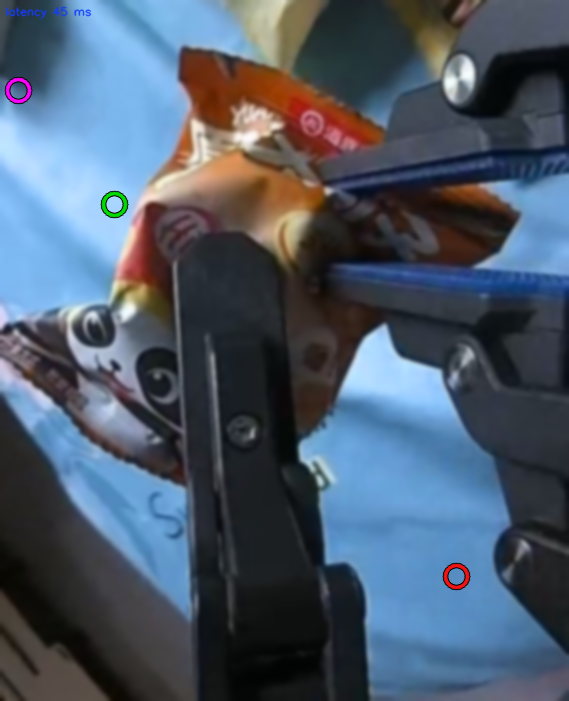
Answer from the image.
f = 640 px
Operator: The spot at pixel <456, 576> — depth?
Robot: Around 24.3 cm
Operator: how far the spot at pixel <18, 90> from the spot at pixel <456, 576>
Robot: Around 31.9 cm
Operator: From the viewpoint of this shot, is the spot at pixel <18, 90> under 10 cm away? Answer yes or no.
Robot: No
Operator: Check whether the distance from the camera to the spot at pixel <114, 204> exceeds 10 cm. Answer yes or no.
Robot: Yes
